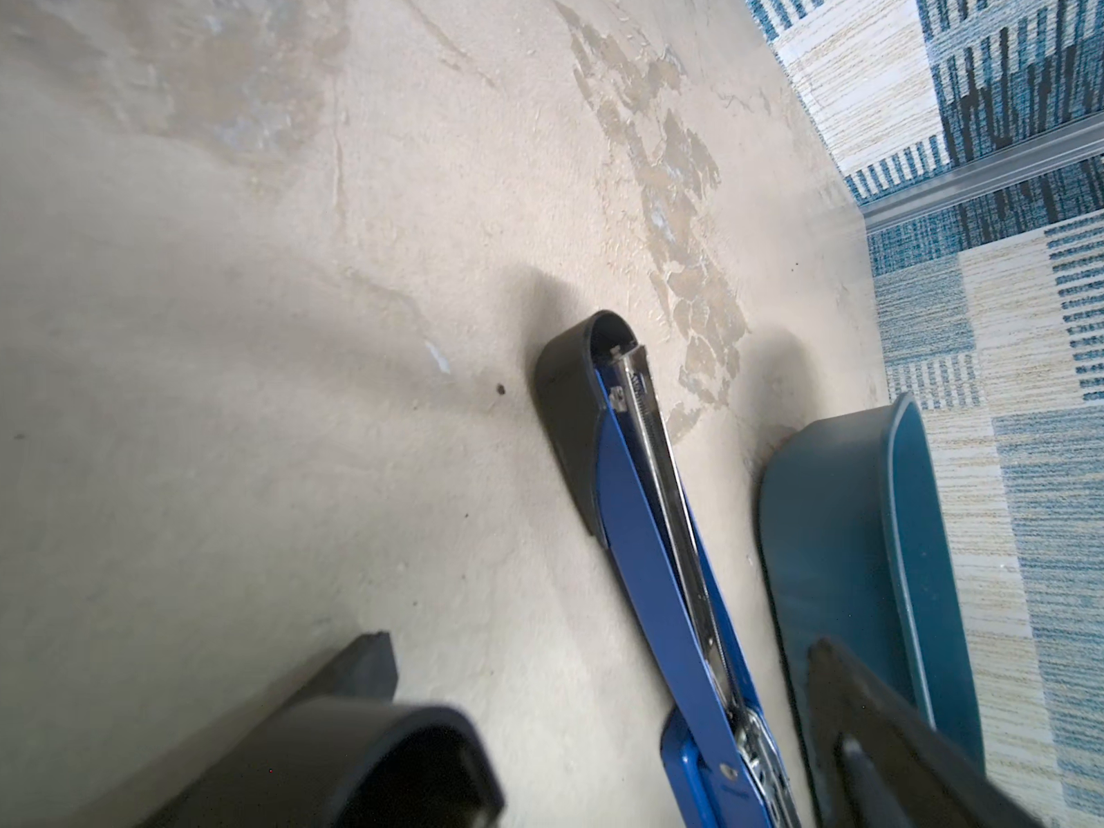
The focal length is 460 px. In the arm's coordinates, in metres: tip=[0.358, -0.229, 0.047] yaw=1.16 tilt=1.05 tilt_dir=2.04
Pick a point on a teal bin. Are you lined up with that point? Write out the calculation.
Teal bin: pixel (853, 541)
Going straight down, the gripper lands at: (482, 641)
Gap right in the image ≈ 0.159 m
Gap up in the image ≈ 0.021 m
Image right, in the arm's axes = (cos(yaw), sin(yaw)) = (cos(1.16), sin(1.16)) = (0.399, 0.917)
Image up, in the arm's axes = (-sin(yaw), cos(yaw)) = (-0.917, 0.399)
Move = gap right × image right + gap up × image up = 0.159 × (0.399, 0.917) + 0.021 × (-0.917, 0.399) = (0.044, 0.154) m
New position = tip + move = (0.358, -0.229) + (0.044, 0.154) = (0.402, -0.075) m
Length of the move = √(0.044² + 0.154²) = 0.160 m
Lined up (within 0.02 m)? 0.160 ≥ 0.02, so no
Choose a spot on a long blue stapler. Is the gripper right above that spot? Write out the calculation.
Long blue stapler: pixel (600, 415)
Going straight down, the gripper lands at: (482, 641)
Gap right in the image ≈ 0.018 m
Gap up in the image ≈ 0.055 m
Image right, in the arm's axes = (cos(yaw), sin(yaw)) = (cos(1.16), sin(1.16)) = (0.399, 0.917)
Image up, in the arm's axes = (-sin(yaw), cos(yaw)) = (-0.917, 0.399)
Move = gap right × image right + gap up × image up = 0.018 × (0.399, 0.917) + 0.055 × (-0.917, 0.399) = (-0.043, 0.038) m
New position = tip + move = (0.358, -0.229) + (-0.043, 0.038) = (0.315, -0.191) m
Length of the move = √((-0.043)² + 0.038²) = 0.057 m
Lined up (within 0.02 m)? 0.057 ≥ 0.02, so no
